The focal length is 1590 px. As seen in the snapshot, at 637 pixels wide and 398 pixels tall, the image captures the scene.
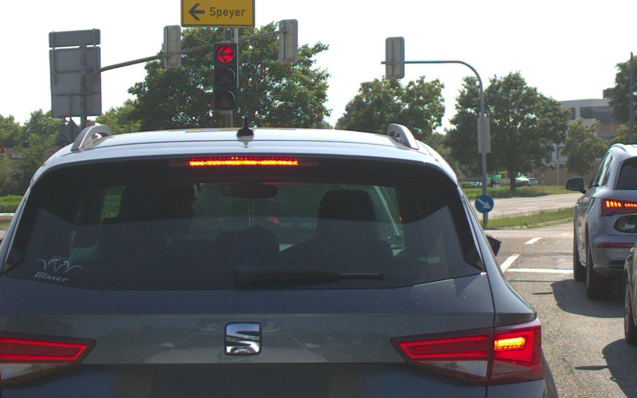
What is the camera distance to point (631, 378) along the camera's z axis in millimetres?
11013

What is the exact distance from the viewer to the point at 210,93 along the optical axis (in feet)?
219

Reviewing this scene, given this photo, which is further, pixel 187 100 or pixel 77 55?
pixel 187 100

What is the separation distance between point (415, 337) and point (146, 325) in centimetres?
68

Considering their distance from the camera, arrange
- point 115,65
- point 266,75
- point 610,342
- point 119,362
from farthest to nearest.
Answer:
point 266,75, point 115,65, point 610,342, point 119,362

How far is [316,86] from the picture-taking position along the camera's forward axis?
224ft

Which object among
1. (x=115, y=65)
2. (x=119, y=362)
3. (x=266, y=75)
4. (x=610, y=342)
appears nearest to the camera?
(x=119, y=362)

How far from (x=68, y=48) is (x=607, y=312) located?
39.3 metres

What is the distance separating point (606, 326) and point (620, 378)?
3.31m

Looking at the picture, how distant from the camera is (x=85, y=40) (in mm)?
52265

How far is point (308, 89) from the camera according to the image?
67.9 metres

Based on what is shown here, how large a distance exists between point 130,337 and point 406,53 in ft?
156

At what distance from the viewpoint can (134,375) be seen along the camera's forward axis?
396 cm

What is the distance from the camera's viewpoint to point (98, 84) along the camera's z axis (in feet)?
170

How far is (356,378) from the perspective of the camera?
13.1ft

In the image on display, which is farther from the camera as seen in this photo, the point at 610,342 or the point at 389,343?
the point at 610,342

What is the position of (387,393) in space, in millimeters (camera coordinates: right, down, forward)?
(173, 482, 3976)

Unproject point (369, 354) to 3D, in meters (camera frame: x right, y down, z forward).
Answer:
(0.13, 0.38, 3.97)

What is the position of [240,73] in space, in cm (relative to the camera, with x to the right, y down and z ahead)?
(-330, -527, 6714)

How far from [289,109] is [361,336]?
210 feet

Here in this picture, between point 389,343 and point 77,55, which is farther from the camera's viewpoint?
point 77,55

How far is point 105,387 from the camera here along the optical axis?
13.2 feet

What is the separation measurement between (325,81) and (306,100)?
7.33ft
